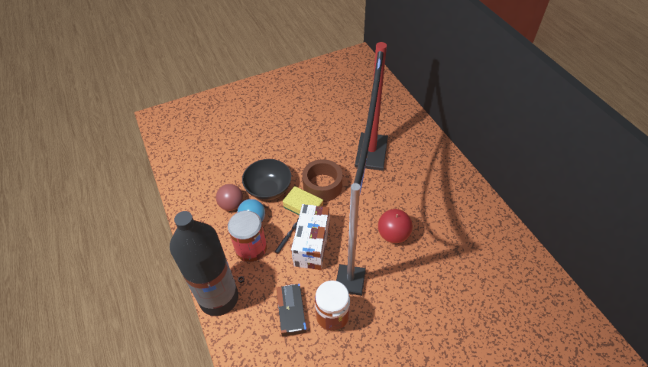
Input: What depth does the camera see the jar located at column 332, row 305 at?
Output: about 3.0 ft
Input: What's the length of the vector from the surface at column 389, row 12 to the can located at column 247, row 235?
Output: about 2.6 ft
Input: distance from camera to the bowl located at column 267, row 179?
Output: about 4.1 ft
